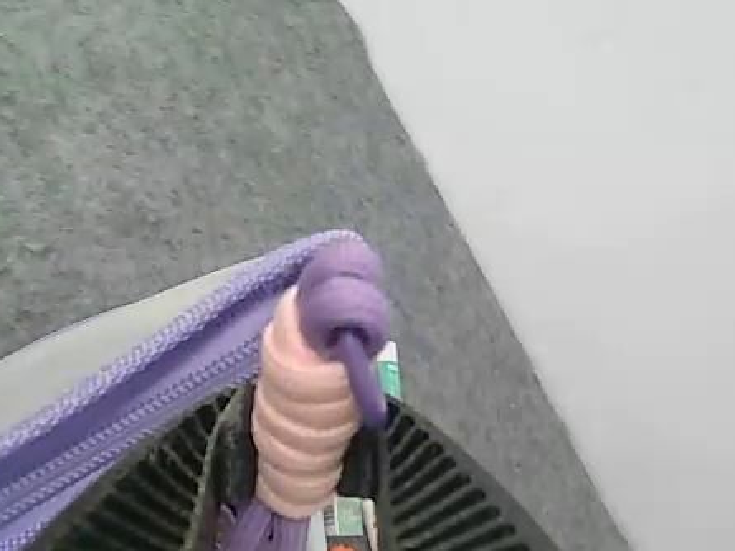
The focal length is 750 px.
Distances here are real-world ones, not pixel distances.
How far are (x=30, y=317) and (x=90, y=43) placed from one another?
17.4 centimetres

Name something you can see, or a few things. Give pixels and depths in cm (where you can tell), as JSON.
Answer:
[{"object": "purple zip", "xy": [40, 452]}, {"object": "purple bead", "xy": [341, 291], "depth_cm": 10.9}]

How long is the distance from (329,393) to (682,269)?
381 millimetres

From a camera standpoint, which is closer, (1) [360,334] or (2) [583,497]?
(1) [360,334]

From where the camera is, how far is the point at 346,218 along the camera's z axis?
49.0 centimetres

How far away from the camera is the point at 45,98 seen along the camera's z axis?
0.388 meters

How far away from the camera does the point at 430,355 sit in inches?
19.19

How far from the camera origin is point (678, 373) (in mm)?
466

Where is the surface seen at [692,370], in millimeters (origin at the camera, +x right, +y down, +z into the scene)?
(192, 56, 459)

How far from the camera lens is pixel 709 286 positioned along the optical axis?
17.23 inches

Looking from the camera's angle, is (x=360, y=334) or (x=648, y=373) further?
(x=648, y=373)

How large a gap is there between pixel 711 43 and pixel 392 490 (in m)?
0.374

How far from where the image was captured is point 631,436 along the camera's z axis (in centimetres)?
49.8

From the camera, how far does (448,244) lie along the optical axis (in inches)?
21.21

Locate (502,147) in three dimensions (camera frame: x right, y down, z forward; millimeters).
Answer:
(88, -84, 493)

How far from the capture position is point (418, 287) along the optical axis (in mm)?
506

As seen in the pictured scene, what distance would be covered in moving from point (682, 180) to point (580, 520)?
232 mm
